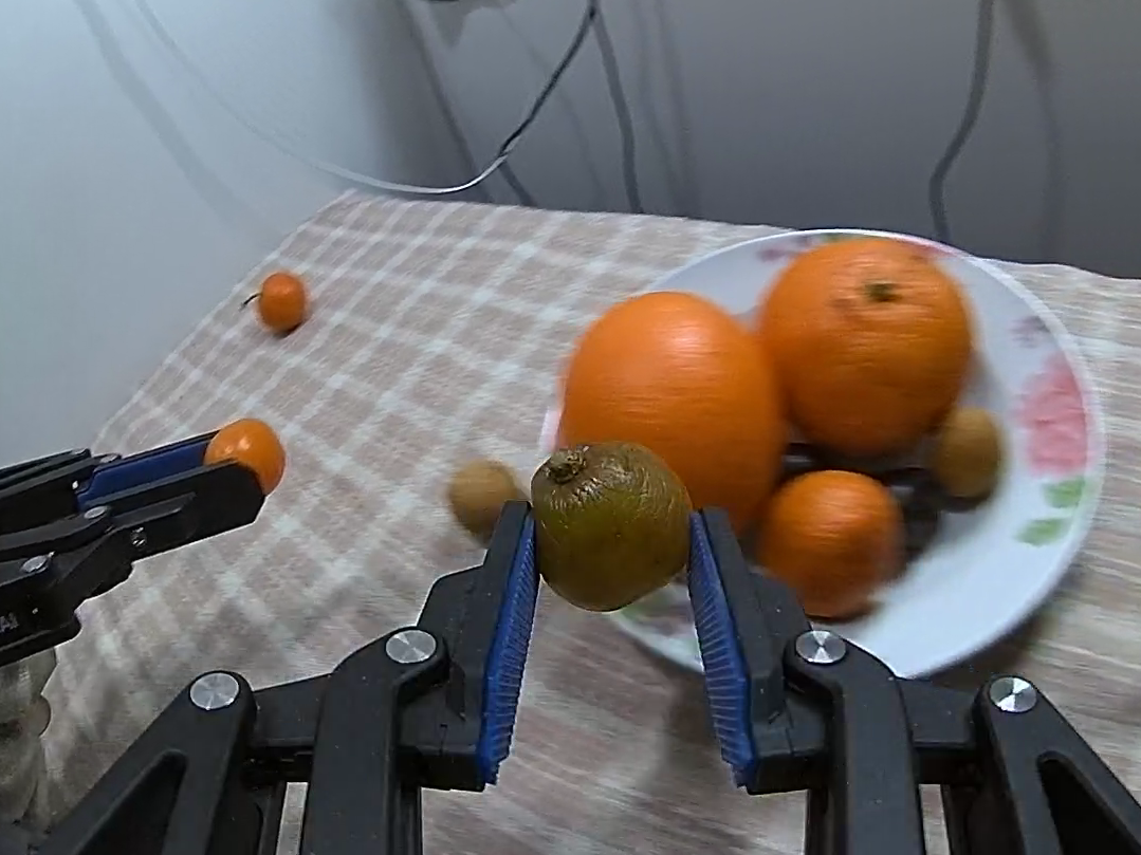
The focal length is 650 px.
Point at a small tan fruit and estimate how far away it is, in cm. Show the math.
Position in the image: (481, 485)
Edge pixels: (457, 520), (508, 469)
Span in the image = sqrt((508 - 457)^2 + (520 - 469)^2) = 72 px
Real span: about 2.6 cm
Distance = focal length * real span / span in the image = 650 * 2.6 / 72 = 23.5 cm
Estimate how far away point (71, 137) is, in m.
0.327
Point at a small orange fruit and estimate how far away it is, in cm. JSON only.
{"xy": [827, 528], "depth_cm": 14.9}
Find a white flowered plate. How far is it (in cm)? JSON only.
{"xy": [992, 567], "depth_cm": 14.8}
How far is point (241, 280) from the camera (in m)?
0.467
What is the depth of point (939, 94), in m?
0.354
